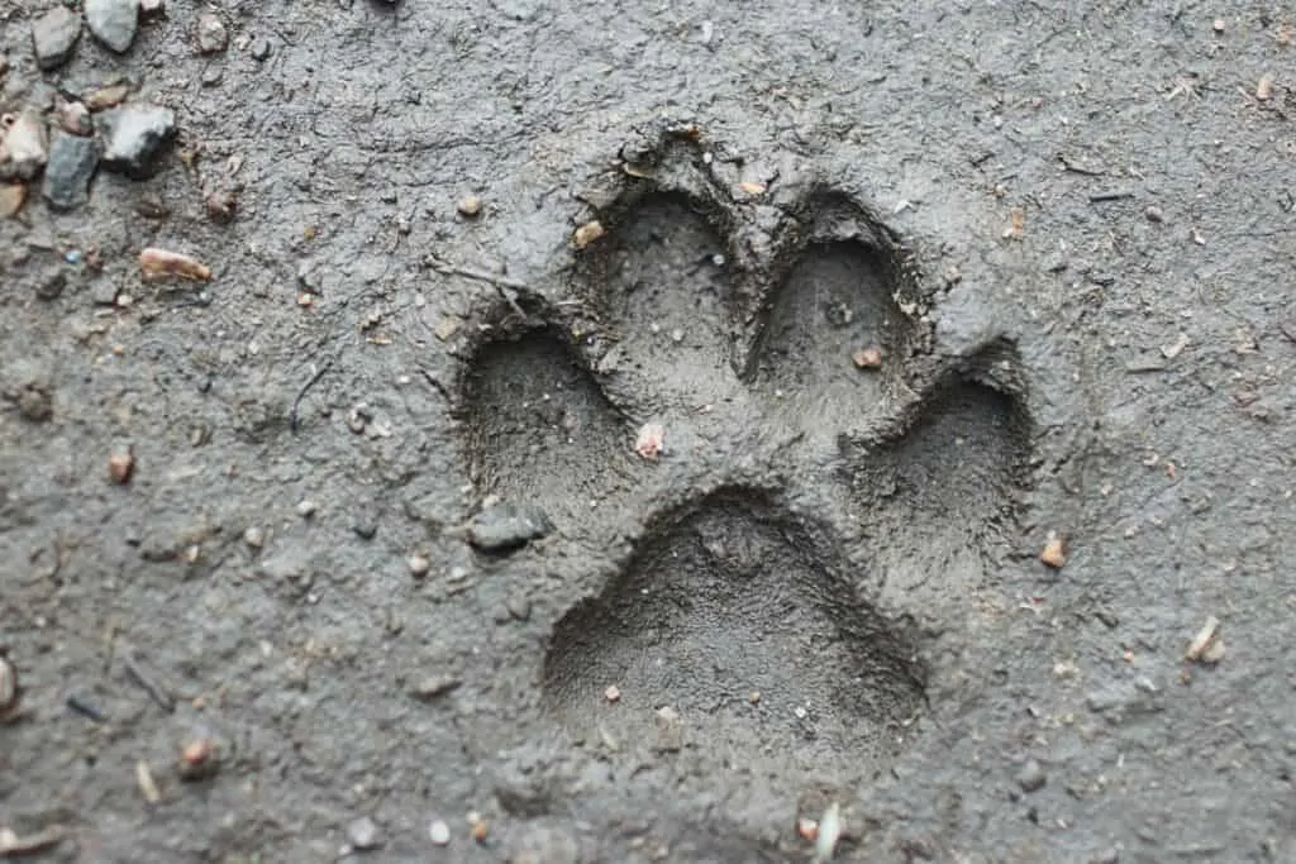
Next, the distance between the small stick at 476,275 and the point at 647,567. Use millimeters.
44

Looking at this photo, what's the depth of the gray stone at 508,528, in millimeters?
240

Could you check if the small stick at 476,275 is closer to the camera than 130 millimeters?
no

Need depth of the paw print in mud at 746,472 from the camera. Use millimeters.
243

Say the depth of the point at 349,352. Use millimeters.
242

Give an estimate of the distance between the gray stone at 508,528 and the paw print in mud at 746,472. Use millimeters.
31

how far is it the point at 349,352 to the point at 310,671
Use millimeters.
41

